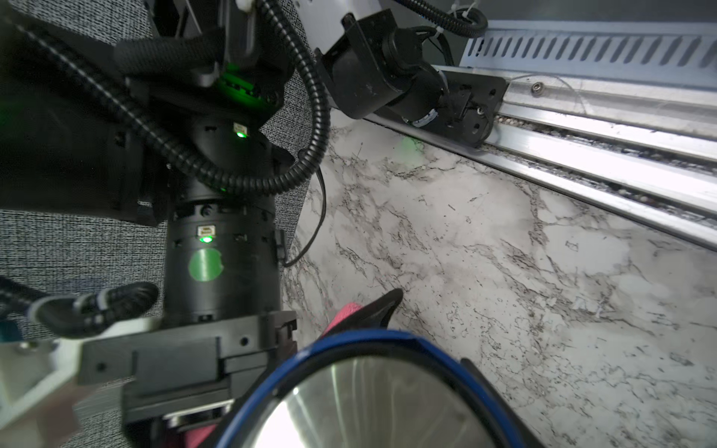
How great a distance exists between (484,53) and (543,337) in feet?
0.982

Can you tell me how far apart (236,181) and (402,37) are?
0.669 ft

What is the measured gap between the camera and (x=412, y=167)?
13.89 inches

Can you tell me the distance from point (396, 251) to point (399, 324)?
0.097m

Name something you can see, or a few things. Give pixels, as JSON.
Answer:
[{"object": "blue thermos", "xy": [369, 403]}, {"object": "pink cloth", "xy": [344, 314]}]

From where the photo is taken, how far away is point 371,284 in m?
0.393

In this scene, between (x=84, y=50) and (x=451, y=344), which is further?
(x=451, y=344)

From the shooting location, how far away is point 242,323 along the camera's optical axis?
96mm

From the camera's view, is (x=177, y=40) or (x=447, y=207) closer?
(x=177, y=40)

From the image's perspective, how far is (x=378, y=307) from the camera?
0.550 ft

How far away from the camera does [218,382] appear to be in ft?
0.303

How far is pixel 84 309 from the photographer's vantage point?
0.114 metres

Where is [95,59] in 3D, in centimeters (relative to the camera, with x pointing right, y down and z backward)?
(-10.9, -6.4, -10.1)

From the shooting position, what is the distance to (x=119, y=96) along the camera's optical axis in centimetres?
10.1

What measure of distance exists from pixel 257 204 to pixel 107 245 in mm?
529

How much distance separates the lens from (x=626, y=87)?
20.8 cm

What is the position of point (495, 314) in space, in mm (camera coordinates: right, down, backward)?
(137, 86, -265)
